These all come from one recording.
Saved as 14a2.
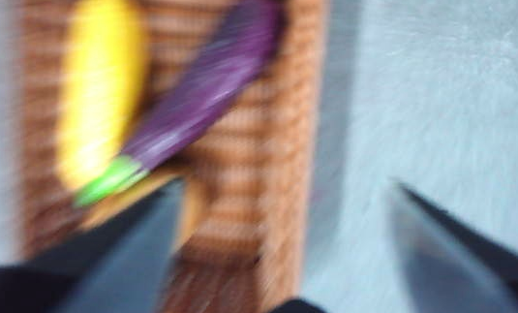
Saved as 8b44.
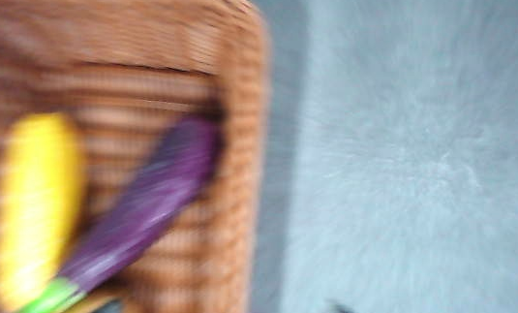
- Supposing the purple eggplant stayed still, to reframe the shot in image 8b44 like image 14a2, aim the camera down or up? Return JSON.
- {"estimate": "down"}
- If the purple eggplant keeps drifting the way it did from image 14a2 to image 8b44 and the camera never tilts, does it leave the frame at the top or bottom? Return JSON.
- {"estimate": "bottom"}
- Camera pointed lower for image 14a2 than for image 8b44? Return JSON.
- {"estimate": "yes"}
